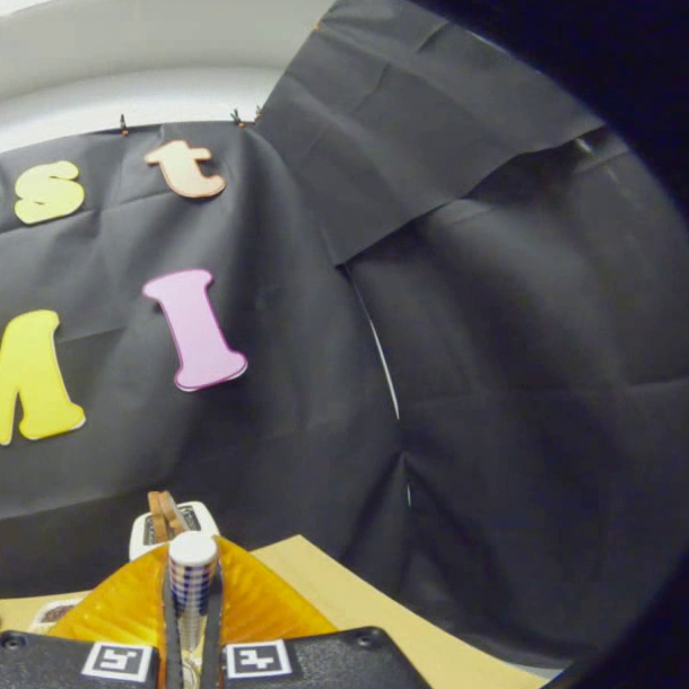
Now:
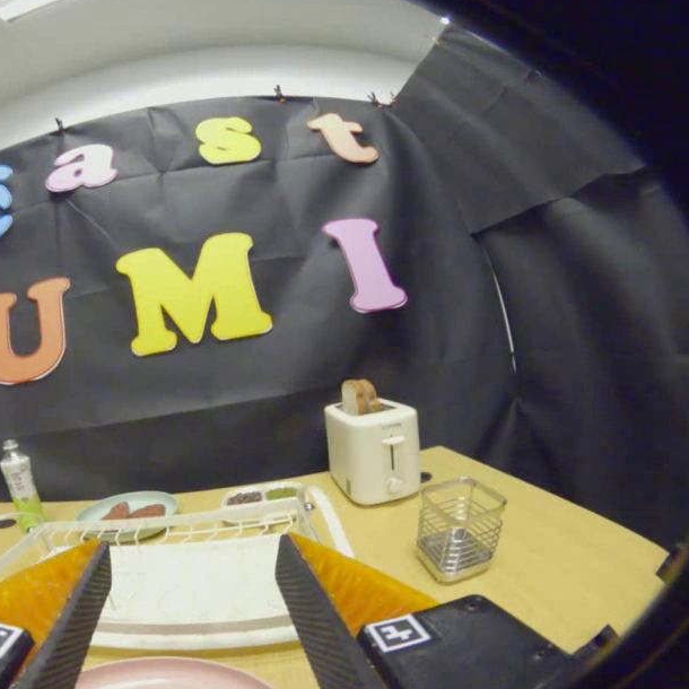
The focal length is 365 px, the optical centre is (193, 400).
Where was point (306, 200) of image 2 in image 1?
[129, 256]
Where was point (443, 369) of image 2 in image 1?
[304, 439]
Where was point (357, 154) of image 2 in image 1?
[198, 187]
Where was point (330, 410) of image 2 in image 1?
[138, 524]
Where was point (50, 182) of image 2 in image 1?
out of view
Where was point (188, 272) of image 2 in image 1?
out of view
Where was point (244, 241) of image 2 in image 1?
[50, 319]
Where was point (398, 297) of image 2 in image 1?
[235, 365]
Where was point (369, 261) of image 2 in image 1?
[199, 324]
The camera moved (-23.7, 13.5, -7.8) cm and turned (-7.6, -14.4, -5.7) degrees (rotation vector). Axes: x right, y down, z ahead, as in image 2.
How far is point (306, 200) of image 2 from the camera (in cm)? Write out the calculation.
Same point in image 1: (129, 256)
Lens distortion: too large to triangulate
Estimated depth ~ 83.7 cm
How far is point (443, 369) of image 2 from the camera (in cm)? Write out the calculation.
Same point in image 1: (304, 439)
Lens distortion: too large to triangulate
Estimated depth ~ 82.3 cm
